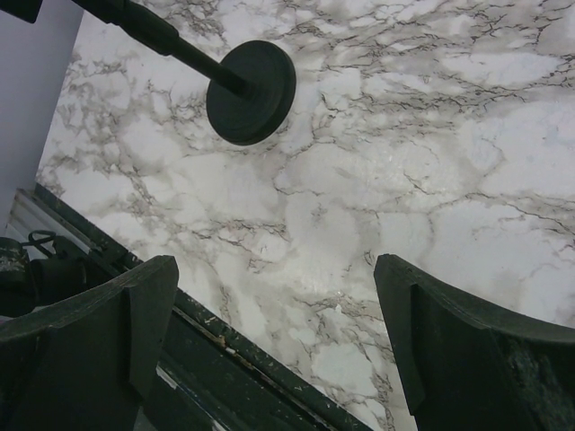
- What's the distance to point (1,296) from the camera position?
- 39.1 cm
- depth of point (522,222)
- 23.7 cm
- Less than 20 cm between the lens and point (208,19)?
- No
- distance camera point (276,312)
- 33.3 cm
- Distance of point (93,235) from the lens?
- 51.2 cm
- Tell me the distance from the viewpoint to point (441,405).
- 8.6 cm
